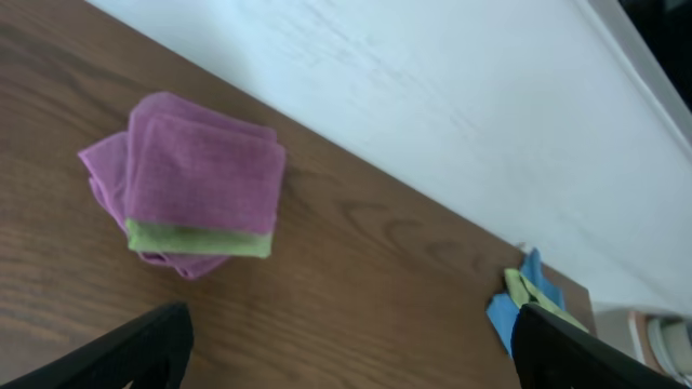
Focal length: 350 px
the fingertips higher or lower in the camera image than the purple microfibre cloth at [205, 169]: Lower.
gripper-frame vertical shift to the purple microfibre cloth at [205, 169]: Down by 2.2 inches.
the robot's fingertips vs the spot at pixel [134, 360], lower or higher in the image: Higher.
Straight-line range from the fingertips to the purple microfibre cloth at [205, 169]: 11.4 inches.
